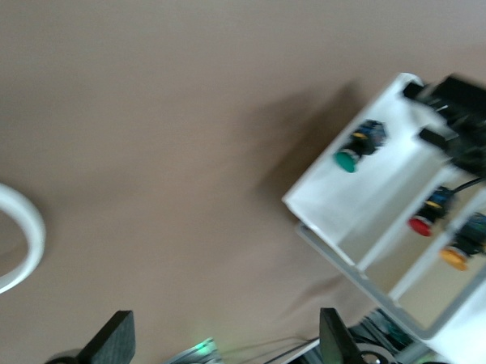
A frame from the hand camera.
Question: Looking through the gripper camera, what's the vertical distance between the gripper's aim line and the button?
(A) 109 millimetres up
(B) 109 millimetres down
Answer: A

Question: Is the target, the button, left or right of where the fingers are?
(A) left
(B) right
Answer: B

